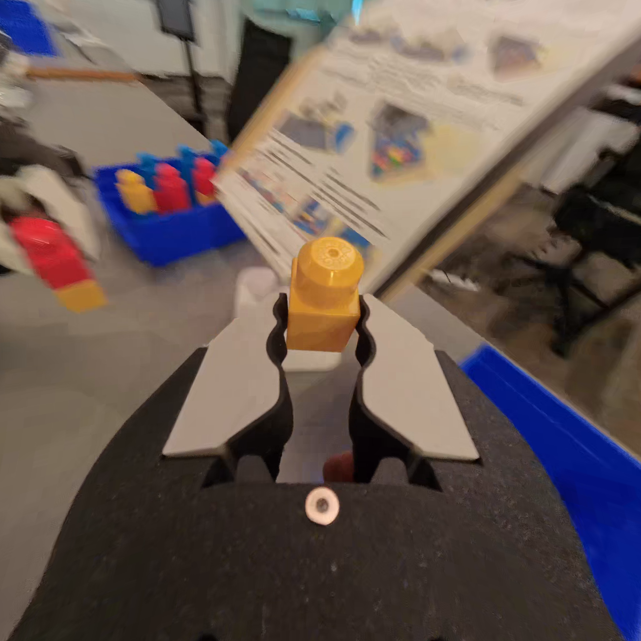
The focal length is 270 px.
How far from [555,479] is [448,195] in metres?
0.38

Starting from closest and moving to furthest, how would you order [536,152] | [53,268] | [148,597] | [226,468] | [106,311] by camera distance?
[148,597]
[226,468]
[536,152]
[53,268]
[106,311]

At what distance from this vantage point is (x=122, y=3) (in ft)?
10.38

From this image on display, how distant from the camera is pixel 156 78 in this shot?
375.8 centimetres

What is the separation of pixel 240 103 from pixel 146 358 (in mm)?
1385

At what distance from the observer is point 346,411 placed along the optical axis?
1.220 feet

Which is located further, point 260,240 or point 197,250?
point 197,250

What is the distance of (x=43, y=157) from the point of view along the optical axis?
254 mm

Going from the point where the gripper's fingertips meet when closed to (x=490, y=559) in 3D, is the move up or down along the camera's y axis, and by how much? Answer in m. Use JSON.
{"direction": "down", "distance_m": 0.049}

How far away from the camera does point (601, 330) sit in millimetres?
1657

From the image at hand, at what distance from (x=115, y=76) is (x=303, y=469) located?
1994 mm

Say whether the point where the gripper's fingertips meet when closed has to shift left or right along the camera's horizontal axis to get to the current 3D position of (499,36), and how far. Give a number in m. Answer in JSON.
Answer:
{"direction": "right", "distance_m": 0.159}

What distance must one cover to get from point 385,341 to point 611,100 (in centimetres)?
155.6

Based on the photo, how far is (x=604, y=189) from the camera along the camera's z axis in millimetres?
1509

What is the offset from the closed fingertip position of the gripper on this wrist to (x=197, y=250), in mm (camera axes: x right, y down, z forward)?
(-244, -128, 388)

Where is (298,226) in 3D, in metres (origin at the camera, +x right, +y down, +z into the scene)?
(-0.024, -0.104, 0.296)

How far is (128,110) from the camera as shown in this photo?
1101 millimetres

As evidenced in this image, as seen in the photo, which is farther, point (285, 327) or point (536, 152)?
point (536, 152)

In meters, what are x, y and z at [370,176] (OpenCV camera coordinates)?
(0.049, -0.143, 0.267)

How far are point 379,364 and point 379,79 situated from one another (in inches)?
13.42

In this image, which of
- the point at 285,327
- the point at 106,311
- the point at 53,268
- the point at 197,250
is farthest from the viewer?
the point at 197,250

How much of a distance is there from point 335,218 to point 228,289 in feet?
0.93

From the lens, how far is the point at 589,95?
20.0cm

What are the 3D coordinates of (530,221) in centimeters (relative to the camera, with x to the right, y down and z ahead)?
(196.4, -92.9, 251.7)

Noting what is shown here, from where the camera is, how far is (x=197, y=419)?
0.222 feet

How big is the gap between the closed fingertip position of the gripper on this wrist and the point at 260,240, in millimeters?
188

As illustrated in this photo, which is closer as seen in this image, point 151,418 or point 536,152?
point 151,418
